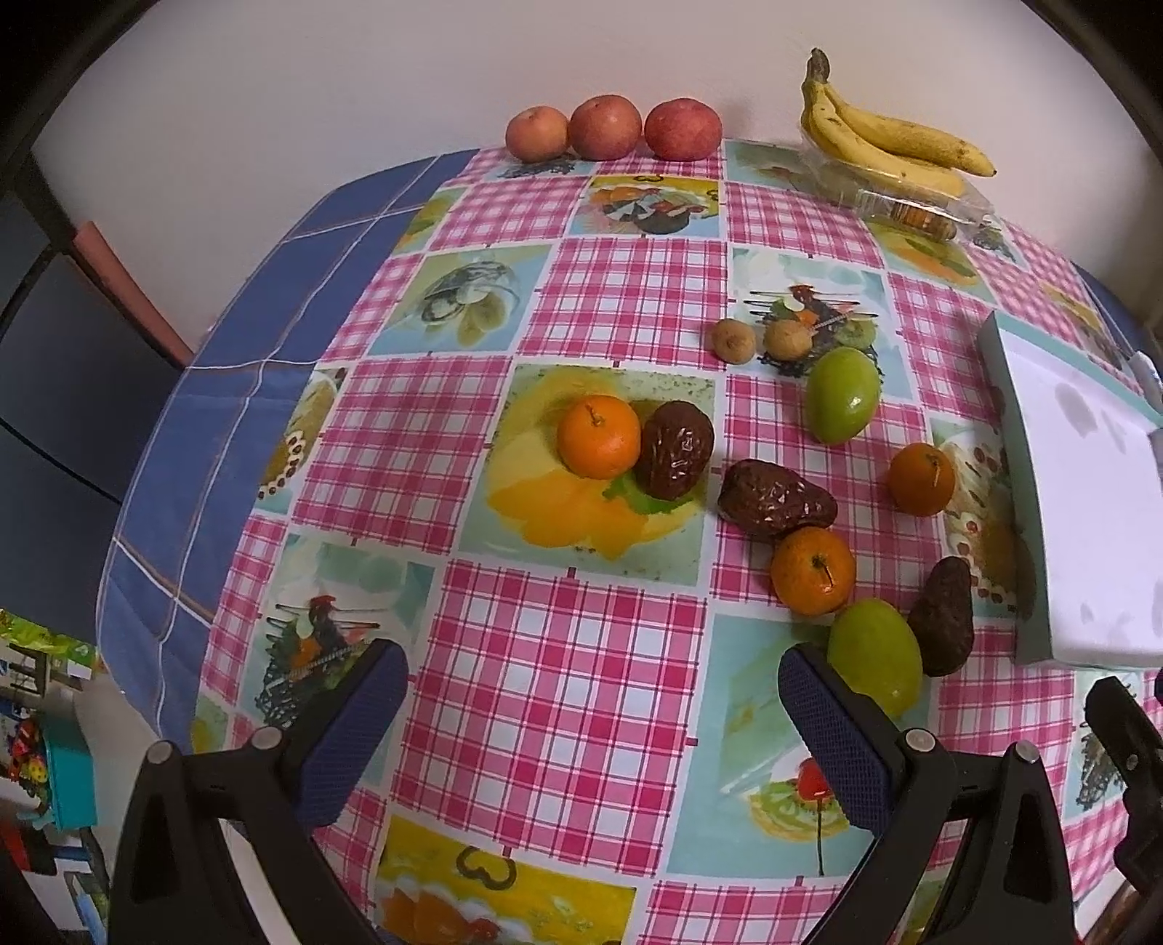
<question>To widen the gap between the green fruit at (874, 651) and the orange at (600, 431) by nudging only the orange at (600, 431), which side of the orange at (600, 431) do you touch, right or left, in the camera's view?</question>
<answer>right</answer>
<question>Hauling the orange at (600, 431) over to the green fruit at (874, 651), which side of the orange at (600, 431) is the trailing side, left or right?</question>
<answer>left</answer>
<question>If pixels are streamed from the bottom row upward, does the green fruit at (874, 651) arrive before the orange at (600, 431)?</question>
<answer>yes</answer>
